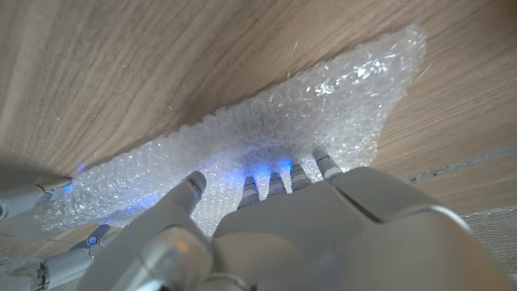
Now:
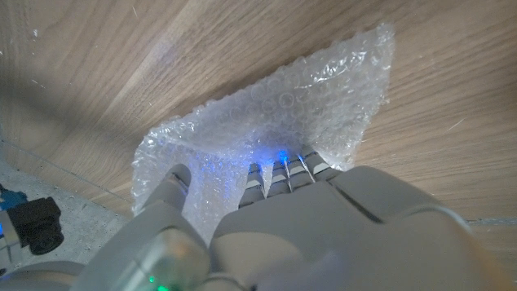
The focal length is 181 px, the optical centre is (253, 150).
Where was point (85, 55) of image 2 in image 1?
out of view
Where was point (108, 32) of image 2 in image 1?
out of view
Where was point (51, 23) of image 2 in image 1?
out of view
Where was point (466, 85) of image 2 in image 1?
[439, 16]
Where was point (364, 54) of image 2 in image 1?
moved
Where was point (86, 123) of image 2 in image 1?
out of view
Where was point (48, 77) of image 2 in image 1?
out of view
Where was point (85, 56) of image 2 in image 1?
out of view
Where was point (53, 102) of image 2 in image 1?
out of view
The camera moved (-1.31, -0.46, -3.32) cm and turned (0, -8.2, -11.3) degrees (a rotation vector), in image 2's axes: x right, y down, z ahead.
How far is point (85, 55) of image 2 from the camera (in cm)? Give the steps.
Same point in image 1: out of view, so can't triangulate
Depth by eye ≈ 15.3 cm
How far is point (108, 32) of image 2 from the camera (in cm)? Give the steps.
Same point in image 1: out of view, so can't triangulate
Depth by eye ≈ 13.4 cm
